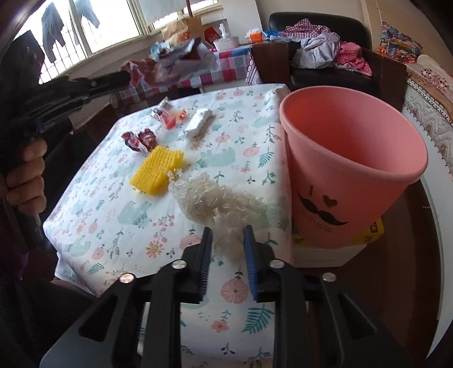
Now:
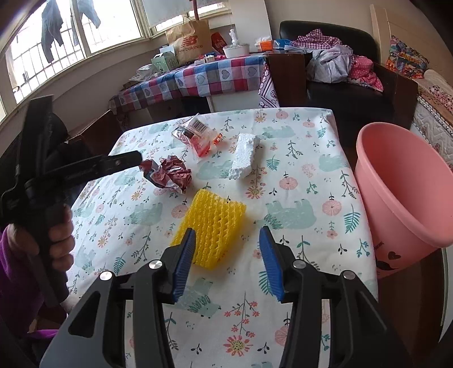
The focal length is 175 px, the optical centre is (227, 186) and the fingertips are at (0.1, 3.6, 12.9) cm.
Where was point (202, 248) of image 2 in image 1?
[147, 180]
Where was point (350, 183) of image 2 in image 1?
[273, 133]
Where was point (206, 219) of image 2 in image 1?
[155, 163]
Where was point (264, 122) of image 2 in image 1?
[222, 100]
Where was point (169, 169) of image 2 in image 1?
[142, 137]
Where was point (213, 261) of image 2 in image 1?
[152, 188]
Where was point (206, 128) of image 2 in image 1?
[172, 107]
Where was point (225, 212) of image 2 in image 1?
[167, 157]
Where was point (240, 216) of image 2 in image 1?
[178, 159]
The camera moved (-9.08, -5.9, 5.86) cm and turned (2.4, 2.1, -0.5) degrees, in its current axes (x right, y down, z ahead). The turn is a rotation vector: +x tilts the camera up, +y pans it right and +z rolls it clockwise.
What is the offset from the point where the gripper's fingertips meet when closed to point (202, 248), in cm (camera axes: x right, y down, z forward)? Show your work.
In image 1: (147, 180)
Lens distortion: too large to triangulate
Depth ≈ 15.6 cm
Right of the camera ≈ -2.4 cm
Down from the camera ≈ 5.8 cm
From the fingertips = (right, down, depth) - fingertips = (-2.4, 5.8, 15.6) - (0.1, 3.6, 12.9) = (-2.5, 2.2, 2.7) cm
Between the fingers? no
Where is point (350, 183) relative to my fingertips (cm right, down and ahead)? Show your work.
In image 1: (273, 133)
Lens distortion: too large to triangulate
Depth ≈ 17.0 cm
Right of the camera ≈ 14.6 cm
Down from the camera ≈ -0.4 cm
From the fingertips = (right, down, depth) - fingertips = (14.6, -0.4, 17.0) - (0.1, 3.6, 12.9) = (14.5, -4.0, 4.1) cm
Between the fingers? no
